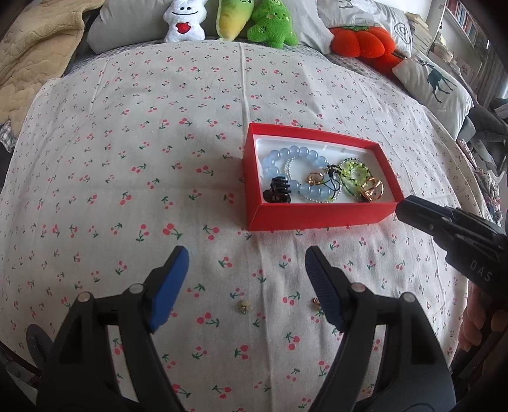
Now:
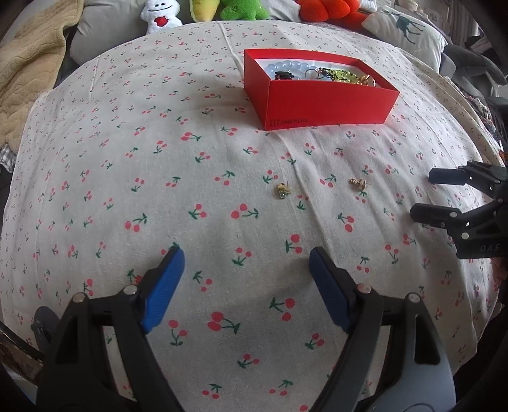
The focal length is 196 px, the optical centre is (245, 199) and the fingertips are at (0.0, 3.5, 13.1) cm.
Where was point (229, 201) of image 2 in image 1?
[197, 309]
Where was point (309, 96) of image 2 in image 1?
[299, 214]
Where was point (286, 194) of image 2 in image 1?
[247, 311]
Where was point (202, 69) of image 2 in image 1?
[204, 119]
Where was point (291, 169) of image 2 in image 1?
[258, 287]
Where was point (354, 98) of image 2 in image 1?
[349, 212]
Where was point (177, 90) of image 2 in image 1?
[172, 145]
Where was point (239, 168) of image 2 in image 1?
[210, 283]
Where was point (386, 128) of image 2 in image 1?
[378, 231]
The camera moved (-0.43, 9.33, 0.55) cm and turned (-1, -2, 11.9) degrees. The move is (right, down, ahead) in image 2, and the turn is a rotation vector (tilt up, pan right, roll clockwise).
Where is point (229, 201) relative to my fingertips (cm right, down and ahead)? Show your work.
Same point in image 1: (197, 309)
Lens distortion: too large to triangulate
Estimated depth ≈ 13.6 cm
Right of the camera = (x − centre x) × depth ÷ focal length = (229 − 245) × 13.6 ÷ 196 = -1.1 cm
Down from the camera = (y − centre y) × depth ÷ focal length = (201 − 199) × 13.6 ÷ 196 = 0.1 cm
From the fingertips = (right, down, depth) − fingertips = (-1.1, 0.1, 13.6) − (0.0, 3.5, 13.1) = (-1.1, -3.4, 0.5) cm
Between the fingers? no
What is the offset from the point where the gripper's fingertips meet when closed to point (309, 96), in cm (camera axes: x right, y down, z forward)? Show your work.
Same point in image 1: (299, 214)
Lens distortion: too large to triangulate
Estimated depth ≈ 15.3 cm
Right of the camera ≈ 5.8 cm
Down from the camera ≈ -9.3 cm
From the fingertips = (right, down, depth) − fingertips = (5.8, -9.3, 15.3) − (0.0, 3.5, 13.1) = (5.8, -12.8, 2.2) cm
Between the fingers? no
